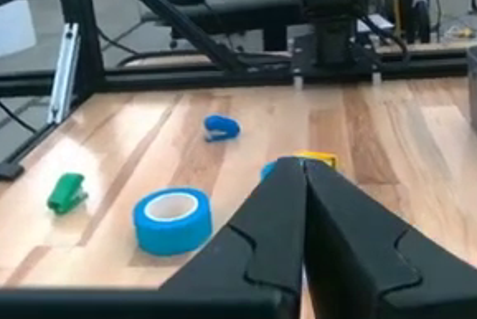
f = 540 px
the tape seen at (172, 212) breadth (millimetres): 59
